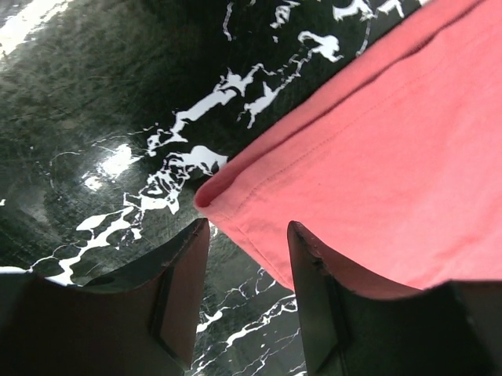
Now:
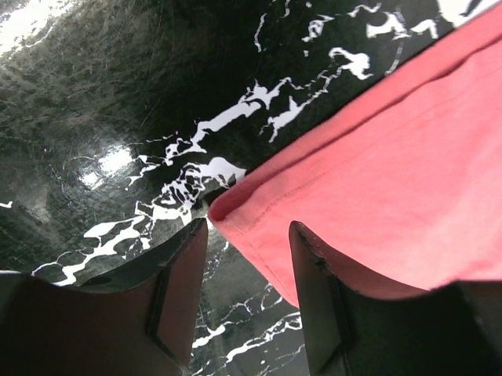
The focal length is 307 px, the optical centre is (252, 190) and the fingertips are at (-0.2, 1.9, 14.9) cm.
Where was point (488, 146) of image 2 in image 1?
[465, 121]
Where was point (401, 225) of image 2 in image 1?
[386, 204]
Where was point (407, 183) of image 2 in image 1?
[388, 161]
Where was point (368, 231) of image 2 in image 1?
[353, 211]
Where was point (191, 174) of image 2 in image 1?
[175, 163]
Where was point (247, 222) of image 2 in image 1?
[232, 207]
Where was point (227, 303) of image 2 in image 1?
[222, 289]
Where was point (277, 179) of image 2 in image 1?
[258, 164]
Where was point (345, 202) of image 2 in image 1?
[328, 183]
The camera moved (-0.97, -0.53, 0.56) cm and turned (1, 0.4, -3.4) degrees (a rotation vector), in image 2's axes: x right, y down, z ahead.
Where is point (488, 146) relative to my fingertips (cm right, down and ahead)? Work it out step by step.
Same point in image 1: (465, 121)
Lens distortion: small
Without the rotation = (465, 121) rotated by (-1, -0.4, 3.4) degrees = (465, 139)
Shift in x = 465 − 488 = -23 px
Pixels from centre = 465 − 252 = 213 px
Depth = (focal length × move right − pixels from centre × move ahead) ÷ shift = (307 × (-0.97) − 213 × 0.56) ÷ (-23) = (-297.79 − 119.28) ÷ (-23) = -417.07 ÷ (-23) = 18.1 cm
Right of the camera ≈ 14.1 cm
Down from the camera ≈ -2.6 cm
From the fingertips = (right, down, depth) − fingertips = (14.1, -2.6, 18.1) − (-0.2, 1.9, 14.9) = (14.3, -4.5, 3.2) cm
Is that point where the fingertips would close? no
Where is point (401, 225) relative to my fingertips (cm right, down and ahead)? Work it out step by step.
Same point in image 1: (386, 204)
Lens distortion: small
Without the rotation = (386, 204) rotated by (-1, -0.4, 3.4) degrees = (382, 217)
Shift in x = 382 − 401 = -19 px
Pixels from centre = 382 − 252 = 130 px
Depth = (focal length × move right − pixels from centre × move ahead) ÷ shift = (307 × (-0.97) − 130 × 0.56) ÷ (-19) = (-297.79 − 72.8) ÷ (-19) = -370.59 ÷ (-19) = 19.5 cm
Right of the camera ≈ 9.6 cm
Down from the camera ≈ 2.3 cm
From the fingertips = (right, down, depth) − fingertips = (9.6, 2.3, 19.5) − (-0.2, 1.9, 14.9) = (9.8, 0.4, 4.6) cm
Is that point where the fingertips would close? no
